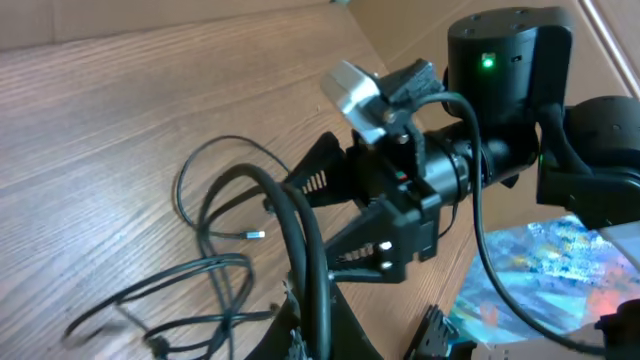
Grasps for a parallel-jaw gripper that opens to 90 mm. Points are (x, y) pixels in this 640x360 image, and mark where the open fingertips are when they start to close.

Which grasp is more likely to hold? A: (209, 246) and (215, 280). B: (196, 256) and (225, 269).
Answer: A

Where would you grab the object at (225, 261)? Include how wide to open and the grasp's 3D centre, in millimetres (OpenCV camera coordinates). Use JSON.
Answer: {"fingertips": [[213, 248], [217, 277]], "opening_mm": 42, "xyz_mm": [-153, 118, 470]}

